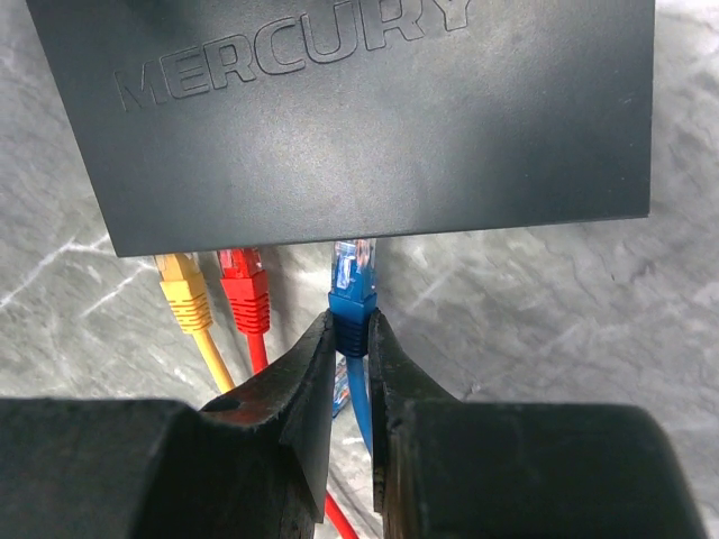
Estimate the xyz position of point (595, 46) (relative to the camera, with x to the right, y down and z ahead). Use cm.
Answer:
(4.6, -4.5, 8.9)

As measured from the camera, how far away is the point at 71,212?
0.190 m

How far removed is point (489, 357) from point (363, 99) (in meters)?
0.091

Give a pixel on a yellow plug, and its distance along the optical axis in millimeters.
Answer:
(180, 297), 158 millimeters

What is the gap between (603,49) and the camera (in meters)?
0.089

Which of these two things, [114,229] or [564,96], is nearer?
[564,96]

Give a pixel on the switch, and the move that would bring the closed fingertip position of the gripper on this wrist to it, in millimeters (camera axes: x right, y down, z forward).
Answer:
(371, 113), offset (6, -54, -46)

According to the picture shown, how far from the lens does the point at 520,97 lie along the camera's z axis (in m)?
0.096

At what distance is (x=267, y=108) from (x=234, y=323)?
98mm

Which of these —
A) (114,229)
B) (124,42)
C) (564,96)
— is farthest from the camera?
(114,229)

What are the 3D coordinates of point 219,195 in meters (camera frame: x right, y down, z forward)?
(-0.042, -0.020, 0.124)

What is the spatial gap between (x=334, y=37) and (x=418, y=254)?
6.8 cm

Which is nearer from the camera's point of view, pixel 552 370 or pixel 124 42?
pixel 124 42

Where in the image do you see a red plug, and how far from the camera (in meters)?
(245, 286), 0.146 meters

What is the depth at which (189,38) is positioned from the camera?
11.1 centimetres

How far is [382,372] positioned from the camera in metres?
0.092

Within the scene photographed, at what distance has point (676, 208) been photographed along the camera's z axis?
0.367 feet

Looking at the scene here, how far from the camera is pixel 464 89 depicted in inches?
3.84

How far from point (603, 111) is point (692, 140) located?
32 millimetres

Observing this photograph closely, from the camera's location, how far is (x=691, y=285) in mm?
117

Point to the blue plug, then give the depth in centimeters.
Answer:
(351,304), 13.6 centimeters
